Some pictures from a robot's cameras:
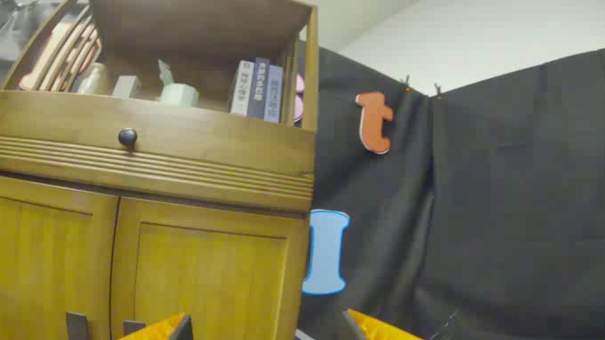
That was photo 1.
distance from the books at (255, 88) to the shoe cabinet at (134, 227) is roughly 0.506 meters
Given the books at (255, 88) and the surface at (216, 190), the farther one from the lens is the books at (255, 88).
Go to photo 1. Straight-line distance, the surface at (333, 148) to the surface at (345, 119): 0.165 meters.
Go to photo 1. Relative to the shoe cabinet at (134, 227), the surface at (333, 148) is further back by 0.797 meters.
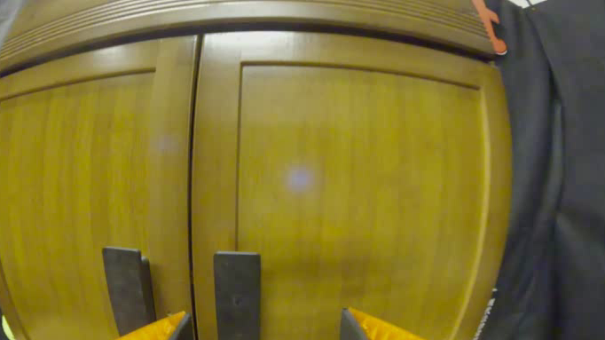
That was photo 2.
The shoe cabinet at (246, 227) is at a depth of 0.201 meters.
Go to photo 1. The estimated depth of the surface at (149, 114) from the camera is 0.372 meters.
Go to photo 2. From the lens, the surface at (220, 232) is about 0.199 meters away.
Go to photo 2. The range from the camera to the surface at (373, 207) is 0.211 meters.
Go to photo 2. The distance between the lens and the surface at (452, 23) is 0.222 meters.
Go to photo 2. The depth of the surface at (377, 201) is 0.211 meters.
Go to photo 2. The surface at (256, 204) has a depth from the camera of 0.203 meters.
